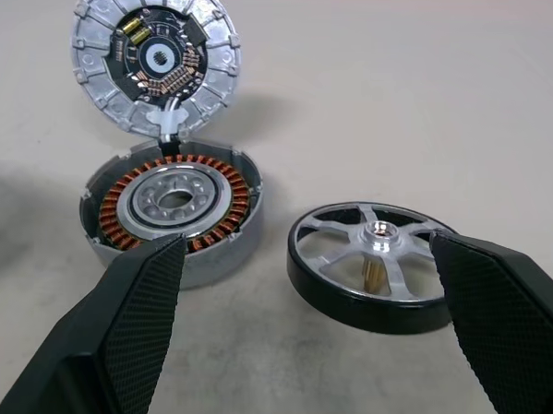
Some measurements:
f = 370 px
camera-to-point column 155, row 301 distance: 78 mm
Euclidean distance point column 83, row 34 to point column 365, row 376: 215 mm
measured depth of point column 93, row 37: 189 mm
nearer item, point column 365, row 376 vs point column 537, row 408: point column 537, row 408
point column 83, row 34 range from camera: 187 mm
